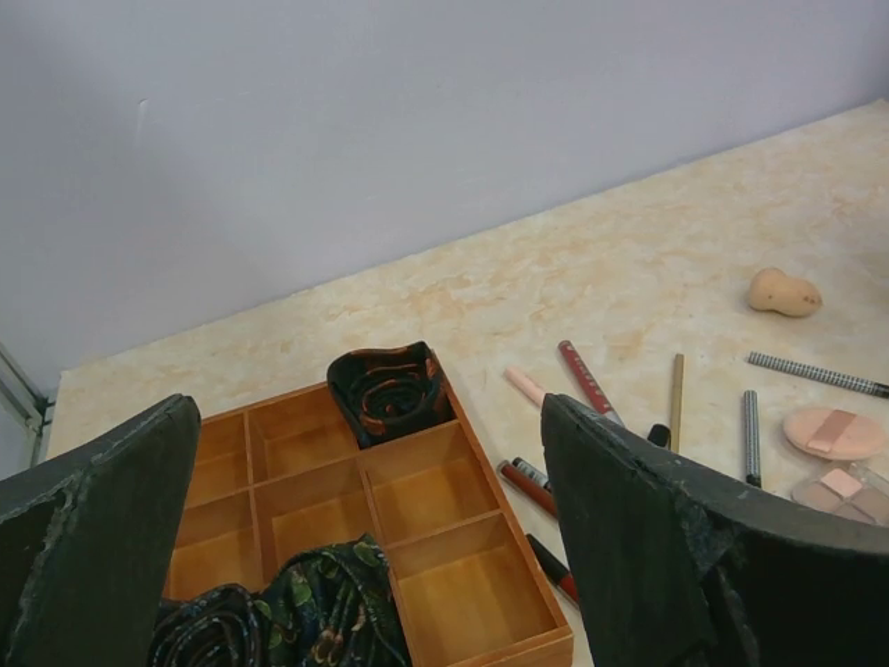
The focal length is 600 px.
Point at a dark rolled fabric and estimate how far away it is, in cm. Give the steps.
Pixel: (389, 391)
Opposite edges: (339, 406), (442, 372)
Apparent size = √((442 - 339)² + (406 - 372)²) = 108 px
Actual size ≈ 8.4 cm
Depth = focal length · actual size / apparent size = 600 · 8.4 / 108 = 46.7 cm
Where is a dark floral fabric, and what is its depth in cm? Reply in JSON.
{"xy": [304, 612], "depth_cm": 34.7}
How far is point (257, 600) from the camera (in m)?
0.356
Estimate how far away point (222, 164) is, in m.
0.609
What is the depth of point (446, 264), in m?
0.701
